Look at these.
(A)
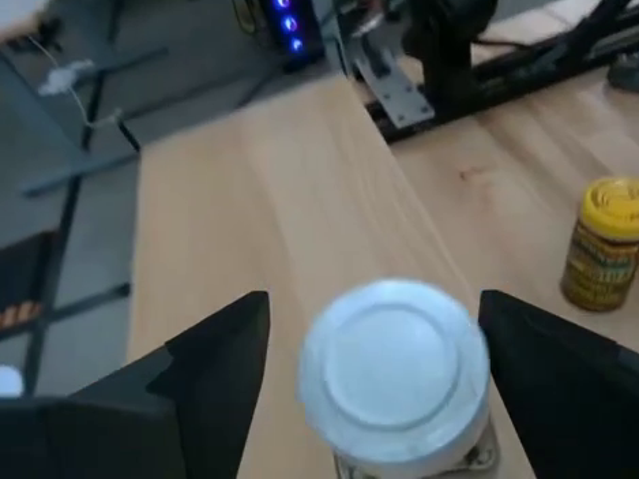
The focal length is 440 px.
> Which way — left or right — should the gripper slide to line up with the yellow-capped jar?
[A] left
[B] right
B
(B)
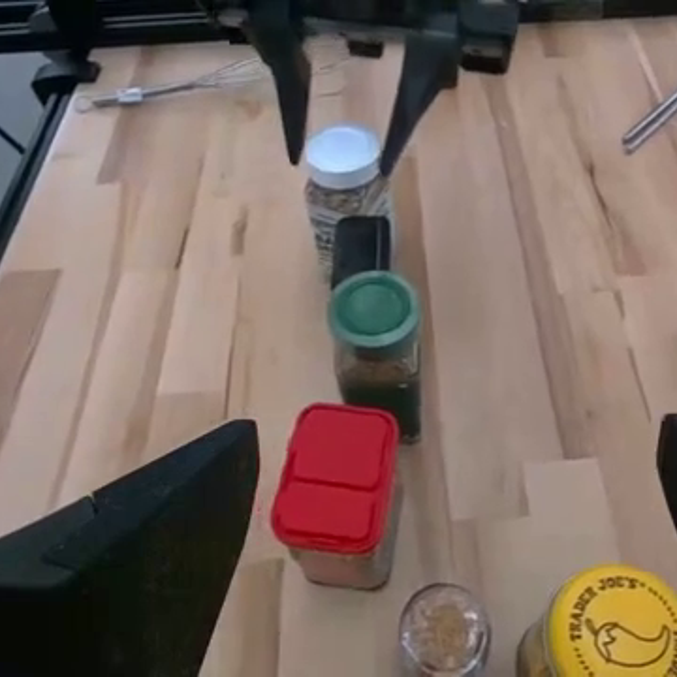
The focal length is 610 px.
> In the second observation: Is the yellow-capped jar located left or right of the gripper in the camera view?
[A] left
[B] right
B
